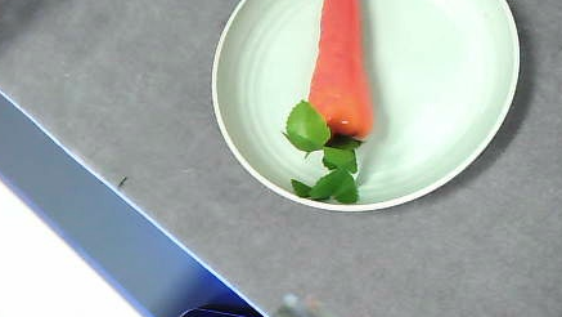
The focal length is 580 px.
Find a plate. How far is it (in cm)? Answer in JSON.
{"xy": [445, 40], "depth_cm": 39.1}
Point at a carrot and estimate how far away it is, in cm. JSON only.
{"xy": [341, 44], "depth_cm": 37.3}
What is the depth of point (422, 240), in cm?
36.2
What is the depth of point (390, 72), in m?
0.395
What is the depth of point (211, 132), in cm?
41.7
